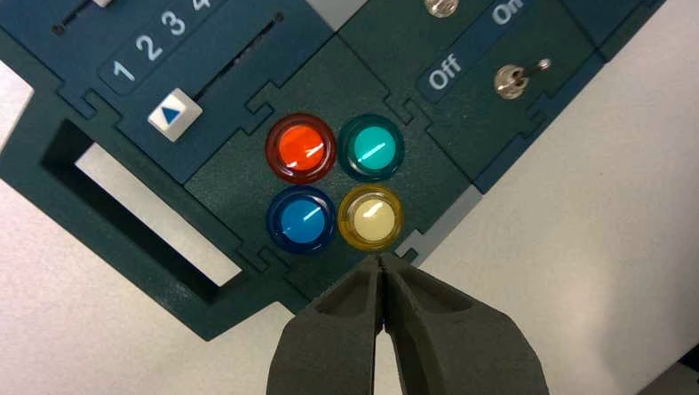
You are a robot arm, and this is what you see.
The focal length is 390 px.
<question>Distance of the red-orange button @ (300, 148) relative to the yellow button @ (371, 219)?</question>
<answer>4.6 centimetres.</answer>
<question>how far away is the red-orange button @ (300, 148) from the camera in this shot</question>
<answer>17.2 centimetres.</answer>
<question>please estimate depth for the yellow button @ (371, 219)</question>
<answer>18.1 centimetres.</answer>
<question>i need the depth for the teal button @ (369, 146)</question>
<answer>17.7 centimetres.</answer>
